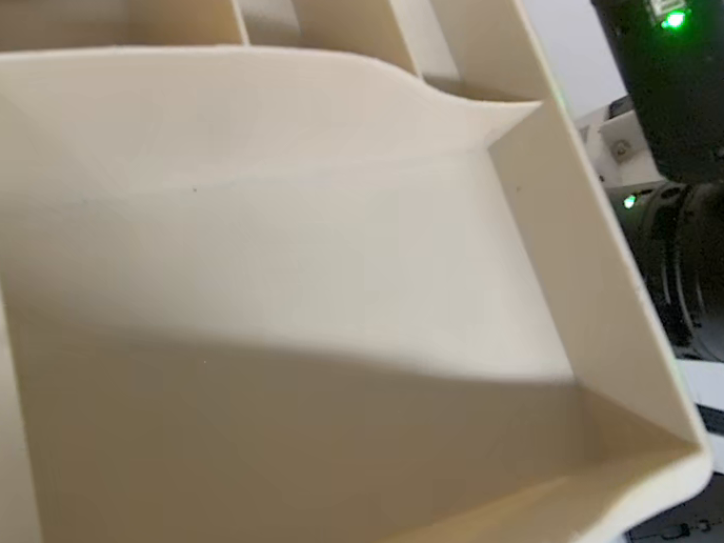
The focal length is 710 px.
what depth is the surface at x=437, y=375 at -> 17.4 cm.
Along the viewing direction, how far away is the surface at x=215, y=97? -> 12.9 cm.
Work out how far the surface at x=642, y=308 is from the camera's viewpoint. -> 18.1 cm.
